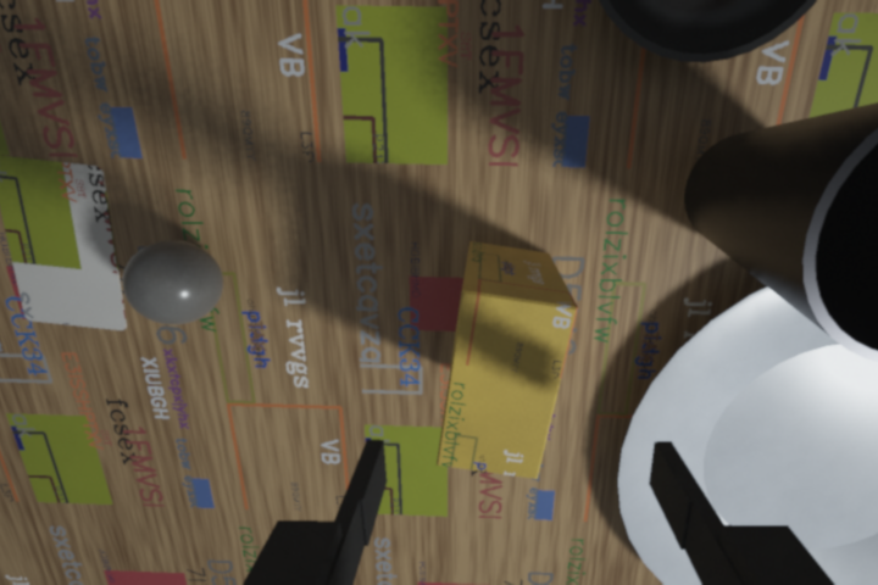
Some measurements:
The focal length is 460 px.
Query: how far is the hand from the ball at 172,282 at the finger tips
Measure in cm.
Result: Right now, the ball at 172,282 is 16.6 cm from the gripper tips.
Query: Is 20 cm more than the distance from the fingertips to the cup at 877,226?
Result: Yes
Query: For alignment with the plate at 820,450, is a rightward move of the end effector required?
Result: Yes
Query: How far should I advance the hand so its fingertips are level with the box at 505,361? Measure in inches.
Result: Depth-wise, along the approach, the box at 505,361 lies in front of the fingers by 1.1 in.
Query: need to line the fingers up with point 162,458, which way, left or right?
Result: Measured against the claw, point 162,458 lies left.
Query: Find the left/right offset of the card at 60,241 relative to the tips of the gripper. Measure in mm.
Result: With respect to the gripper tips, the lateral displacement of the card at 60,241 is 225 mm left.
